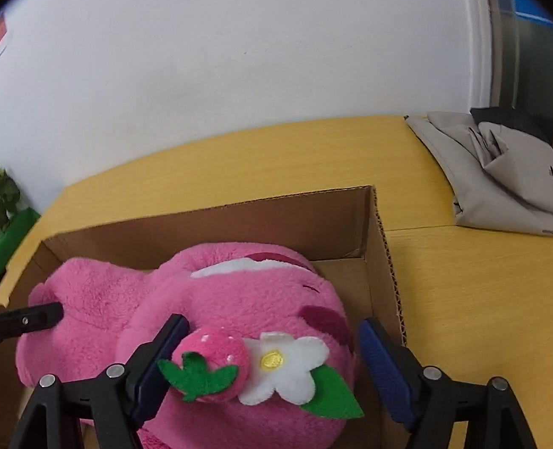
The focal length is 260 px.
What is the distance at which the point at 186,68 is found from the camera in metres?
0.487

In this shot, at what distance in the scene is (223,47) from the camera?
0.455 metres

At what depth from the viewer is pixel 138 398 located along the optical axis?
0.058 meters

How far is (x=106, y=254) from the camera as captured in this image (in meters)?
0.257

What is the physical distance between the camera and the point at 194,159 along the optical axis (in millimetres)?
516

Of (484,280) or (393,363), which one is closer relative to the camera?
(393,363)

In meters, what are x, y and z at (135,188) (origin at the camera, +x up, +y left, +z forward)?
(0.080, 0.295, 0.486)

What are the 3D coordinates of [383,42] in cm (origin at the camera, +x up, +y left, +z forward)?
(38.9, -22.3, 41.3)

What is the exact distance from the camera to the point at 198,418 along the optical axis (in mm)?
84

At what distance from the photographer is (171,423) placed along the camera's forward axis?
83 millimetres

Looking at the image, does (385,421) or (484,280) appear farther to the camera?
(484,280)

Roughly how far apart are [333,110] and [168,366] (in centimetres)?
58.5

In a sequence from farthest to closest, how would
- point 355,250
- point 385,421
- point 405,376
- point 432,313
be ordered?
point 355,250 > point 432,313 > point 385,421 > point 405,376

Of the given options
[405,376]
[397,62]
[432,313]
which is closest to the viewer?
[405,376]

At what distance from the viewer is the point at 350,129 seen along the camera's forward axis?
1.566 feet

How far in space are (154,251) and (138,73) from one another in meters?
0.504

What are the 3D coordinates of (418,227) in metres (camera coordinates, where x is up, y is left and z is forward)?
(-0.001, -0.161, 0.263)

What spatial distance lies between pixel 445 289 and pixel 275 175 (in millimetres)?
288

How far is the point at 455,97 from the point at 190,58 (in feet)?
2.027

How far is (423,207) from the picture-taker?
28.4 cm

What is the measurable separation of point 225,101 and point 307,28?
0.249 metres

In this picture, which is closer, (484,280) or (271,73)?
(484,280)

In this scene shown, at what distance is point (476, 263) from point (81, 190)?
0.897 m
